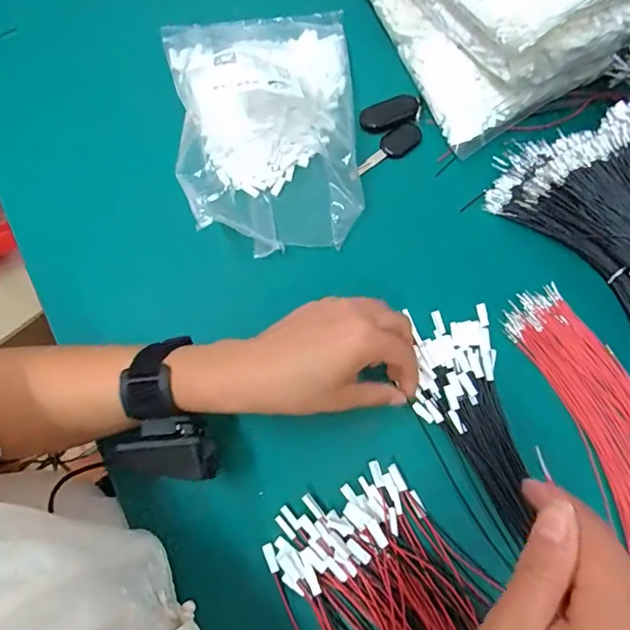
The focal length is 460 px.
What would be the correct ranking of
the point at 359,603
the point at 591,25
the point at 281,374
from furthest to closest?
the point at 591,25 → the point at 359,603 → the point at 281,374

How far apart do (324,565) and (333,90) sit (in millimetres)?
421

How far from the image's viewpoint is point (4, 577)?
198 millimetres

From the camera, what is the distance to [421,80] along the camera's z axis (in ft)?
1.46

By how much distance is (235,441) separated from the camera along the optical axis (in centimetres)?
36.4

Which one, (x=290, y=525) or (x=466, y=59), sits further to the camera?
(x=466, y=59)

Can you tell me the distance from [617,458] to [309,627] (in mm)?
259

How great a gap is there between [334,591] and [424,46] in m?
0.47

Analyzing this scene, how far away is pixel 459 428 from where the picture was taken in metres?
0.36

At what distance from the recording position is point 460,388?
0.37 meters

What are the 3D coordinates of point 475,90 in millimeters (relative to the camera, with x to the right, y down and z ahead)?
(146, -205, 420)

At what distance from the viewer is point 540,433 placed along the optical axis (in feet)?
1.16

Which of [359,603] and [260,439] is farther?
[260,439]

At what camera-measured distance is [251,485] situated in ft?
1.17

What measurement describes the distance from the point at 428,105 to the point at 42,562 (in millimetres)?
457

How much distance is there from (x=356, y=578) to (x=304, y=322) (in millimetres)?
186

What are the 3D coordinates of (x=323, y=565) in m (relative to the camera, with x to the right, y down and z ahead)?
(0.006, 0.179, 0.330)

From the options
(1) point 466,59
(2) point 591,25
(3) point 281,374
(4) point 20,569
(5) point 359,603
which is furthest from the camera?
(1) point 466,59

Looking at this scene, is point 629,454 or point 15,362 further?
point 629,454

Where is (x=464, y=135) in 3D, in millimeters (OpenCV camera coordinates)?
(139, -167, 429)

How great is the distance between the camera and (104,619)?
0.22 metres

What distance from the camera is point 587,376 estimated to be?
14.40 inches

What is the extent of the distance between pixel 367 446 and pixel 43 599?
0.23 metres
